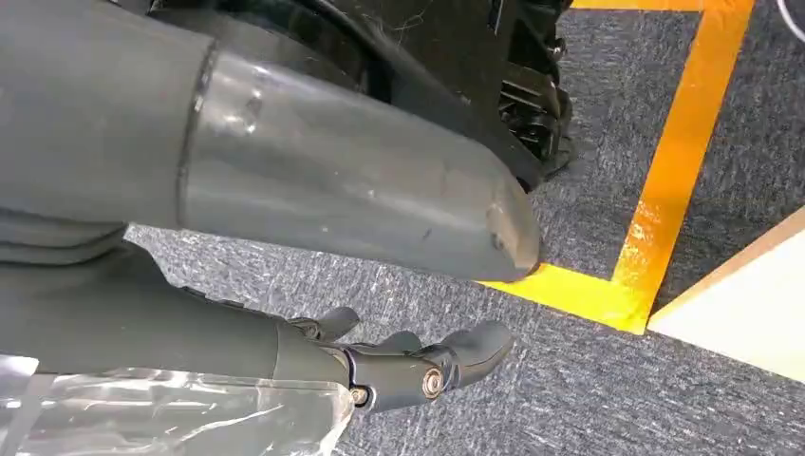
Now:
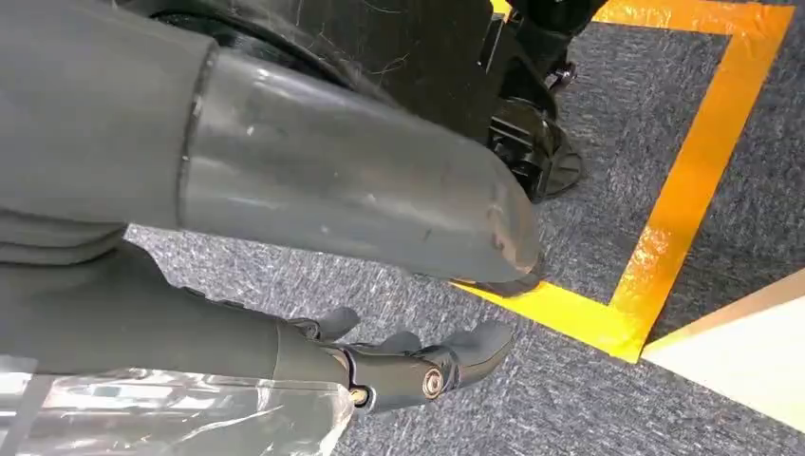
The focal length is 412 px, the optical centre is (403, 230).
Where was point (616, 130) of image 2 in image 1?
[601, 110]
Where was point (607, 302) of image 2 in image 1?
[608, 278]
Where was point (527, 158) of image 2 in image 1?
[537, 121]
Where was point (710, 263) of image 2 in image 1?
[705, 231]
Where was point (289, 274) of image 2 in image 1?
[287, 278]
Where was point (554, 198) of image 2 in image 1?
[548, 180]
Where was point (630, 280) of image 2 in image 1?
[630, 254]
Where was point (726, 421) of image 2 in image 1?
[737, 382]
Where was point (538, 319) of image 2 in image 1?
[543, 301]
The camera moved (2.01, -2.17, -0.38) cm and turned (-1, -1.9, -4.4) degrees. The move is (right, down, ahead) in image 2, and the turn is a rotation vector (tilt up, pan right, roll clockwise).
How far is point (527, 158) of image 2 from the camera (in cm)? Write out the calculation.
Same point in image 1: (537, 121)
Lens distortion: small
With the camera's turn undone = (537, 121) rotated by (1, 1.9, 4.4) degrees = (561, 123)
Parallax in y = 123 − 158 = -35 px
Pixels from centre = 123 − 230 = -107 px
Depth = (focal length × move down − pixels from centre × move ahead) / parallax = (412 × (-2.17) − (-107) × (-0.38)) / (-35) = (-894.04 − 40.66) / (-35) = -934.7 / (-35) = 26.7 cm
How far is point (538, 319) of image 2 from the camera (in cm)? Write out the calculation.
Same point in image 1: (543, 301)
Lens distortion: small
With the camera's turn undone = (543, 301) rotated by (1, 1.9, 4.4) degrees = (552, 306)
Parallax in x = 552 − 538 = 14 px
Pixels from centre = 552 − 403 = 149 px
Depth = (focal length × move right − pixels from centre × move ahead) / parallax = (412 × 2.01 − 149 × (-0.38)) / 14 = (828.12 − (-56.62)) / 14 = 884.74 / 14 = 63.2 cm
